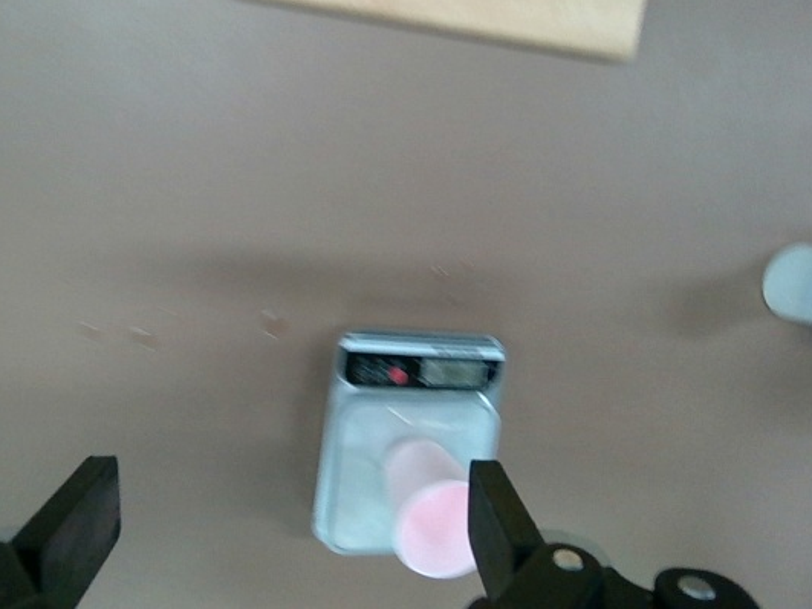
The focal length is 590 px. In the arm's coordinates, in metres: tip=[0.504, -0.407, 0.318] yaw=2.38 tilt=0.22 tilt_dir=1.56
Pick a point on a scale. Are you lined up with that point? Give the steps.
Scale: at (406, 387)
Where the gripper would land: (258, 229)
Gap right in the picture ~ 0.116 m
Gap up in the picture ~ -0.139 m
Picture right, in the arm's axes = (cos(yaw), sin(yaw)) = (cos(2.38), sin(2.38)) = (-0.724, 0.690)
Picture up, in the arm's axes = (-sin(yaw), cos(yaw)) = (-0.690, -0.724)
Move = gap right * picture right + gap up * picture up = 0.116 * (-0.724, 0.690) + (-0.139) * (-0.690, -0.724) = (0.012, 0.181) m
Goal = tip + move = (0.504, -0.407) + (0.012, 0.181) = (0.516, -0.226) m
Length of the move = sqrt(0.012**2 + 0.181**2) = 0.181 m
Lined up (within 0.02 m)? 0.181 >= 0.02, so no
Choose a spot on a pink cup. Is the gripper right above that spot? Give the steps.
Pink cup: at (425, 479)
Where the gripper would land: (258, 229)
Gap right in the picture ~ 0.110 m
Gap up in the picture ~ -0.175 m
Picture right, in the arm's axes = (cos(yaw), sin(yaw)) = (cos(2.38), sin(2.38)) = (-0.724, 0.690)
Picture up, in the arm's axes = (-sin(yaw), cos(yaw)) = (-0.690, -0.724)
Move = gap right * picture right + gap up * picture up = 0.110 * (-0.724, 0.690) + (-0.175) * (-0.690, -0.724) = (0.041, 0.203) m
Goal = tip + move = (0.504, -0.407) + (0.041, 0.203) = (0.545, -0.204) m
Length of the move = sqrt(0.041**2 + 0.203**2) = 0.207 m
Lined up (within 0.02 m)? 0.207 >= 0.02, so no
